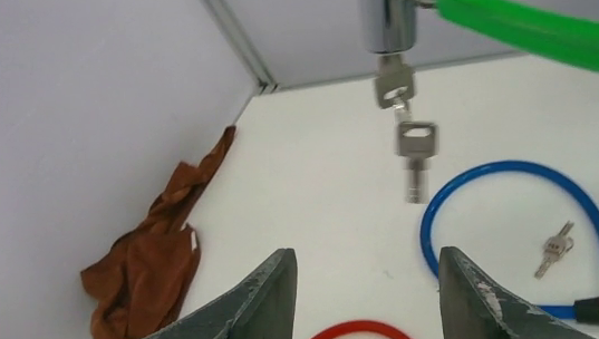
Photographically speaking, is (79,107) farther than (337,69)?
No

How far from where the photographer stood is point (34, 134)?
0.67 metres

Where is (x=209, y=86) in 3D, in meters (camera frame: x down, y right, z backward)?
(-0.146, -0.155, -0.900)

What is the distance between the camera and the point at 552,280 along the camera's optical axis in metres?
0.41

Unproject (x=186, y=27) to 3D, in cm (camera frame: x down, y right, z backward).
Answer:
(-23.9, -18.5, -86.8)

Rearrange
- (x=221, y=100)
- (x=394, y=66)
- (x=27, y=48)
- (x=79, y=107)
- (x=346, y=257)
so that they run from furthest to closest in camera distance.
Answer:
(x=221, y=100), (x=79, y=107), (x=27, y=48), (x=346, y=257), (x=394, y=66)

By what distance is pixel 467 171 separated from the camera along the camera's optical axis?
0.55m

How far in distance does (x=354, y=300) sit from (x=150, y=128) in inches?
17.99

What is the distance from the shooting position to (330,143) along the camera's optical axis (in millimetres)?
728

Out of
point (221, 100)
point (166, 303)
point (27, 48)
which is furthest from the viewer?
point (221, 100)

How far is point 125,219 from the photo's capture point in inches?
29.90

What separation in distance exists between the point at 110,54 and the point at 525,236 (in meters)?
0.63

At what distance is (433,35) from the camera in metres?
0.78

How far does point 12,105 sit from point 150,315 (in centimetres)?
30.7

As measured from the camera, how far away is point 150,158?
0.80 metres

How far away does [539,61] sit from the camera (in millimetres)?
631

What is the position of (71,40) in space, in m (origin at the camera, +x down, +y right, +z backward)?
(-0.173, -0.302, -0.715)

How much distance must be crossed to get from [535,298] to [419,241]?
0.14m

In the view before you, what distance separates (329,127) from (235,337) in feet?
2.25

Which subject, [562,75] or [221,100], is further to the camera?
[221,100]

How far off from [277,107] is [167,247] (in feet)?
1.03

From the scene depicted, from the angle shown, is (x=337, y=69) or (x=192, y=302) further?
(x=337, y=69)

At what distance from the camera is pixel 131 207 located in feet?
2.52
